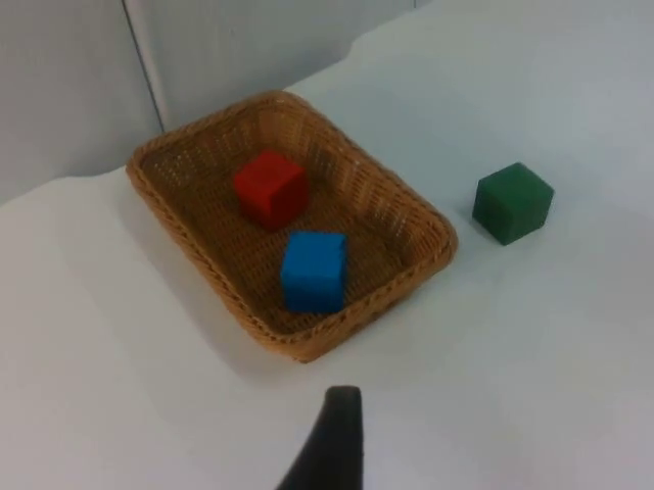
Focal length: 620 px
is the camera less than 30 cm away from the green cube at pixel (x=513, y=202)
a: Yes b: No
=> b
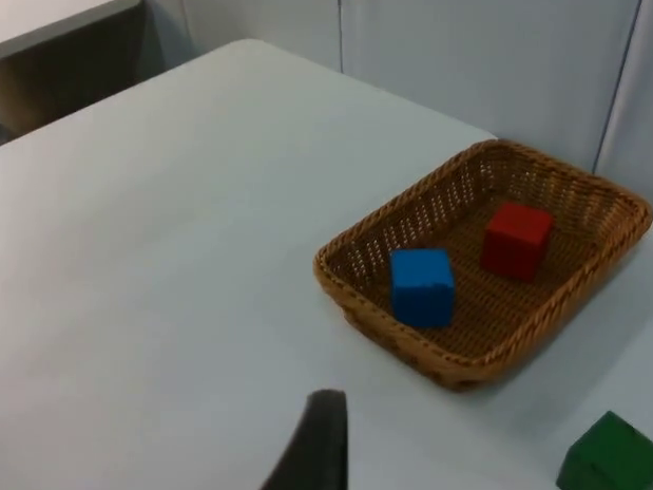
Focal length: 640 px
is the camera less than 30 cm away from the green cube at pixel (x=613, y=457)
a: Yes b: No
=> b
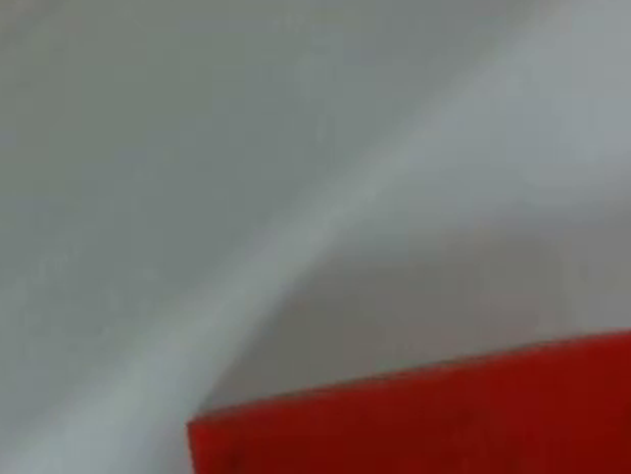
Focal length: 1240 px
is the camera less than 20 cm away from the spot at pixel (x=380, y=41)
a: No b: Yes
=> b
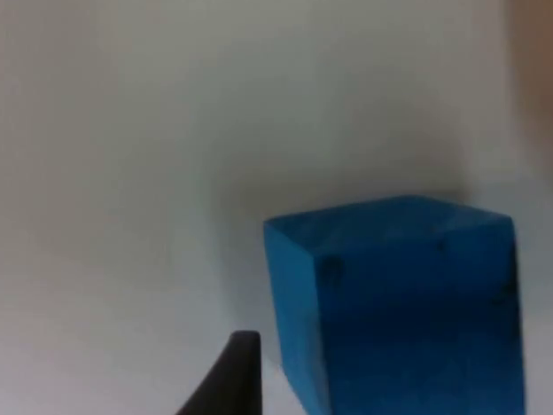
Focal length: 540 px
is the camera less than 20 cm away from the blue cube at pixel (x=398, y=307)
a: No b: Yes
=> b
